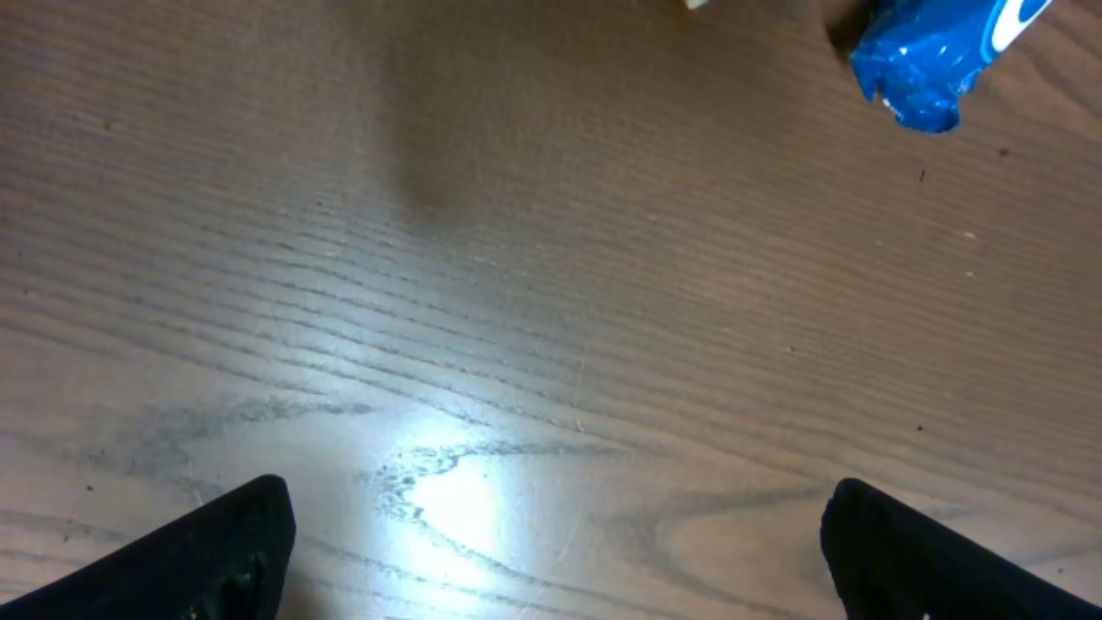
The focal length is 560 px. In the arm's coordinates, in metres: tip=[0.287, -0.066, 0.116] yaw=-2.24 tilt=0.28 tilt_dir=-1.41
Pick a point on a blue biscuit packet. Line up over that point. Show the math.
Blue biscuit packet: at (935, 40)
Where the gripper would land: (489, 316)
Gap right in the image ≈ 0.145 m
Gap up in the image ≈ 0.098 m
Image right, in the arm's axes = (cos(yaw), sin(yaw)) = (cos(-2.24), sin(-2.24)) = (-0.620, -0.784)
Image up, in the arm's axes = (-sin(yaw), cos(yaw)) = (0.784, -0.620)
Move = gap right · image right + gap up · image up = 0.145 · (-0.620, -0.784) + 0.098 · (0.784, -0.620) = (-0.013, -0.174) m
Goal = tip + move = (0.287, -0.066) + (-0.013, -0.174) = (0.274, -0.240) m
Distance to move = √((-0.013)² + (-0.174)²) = 0.174 m
Lined up before the move (within 0.02 m)? 0.174 ≥ 0.02, so no
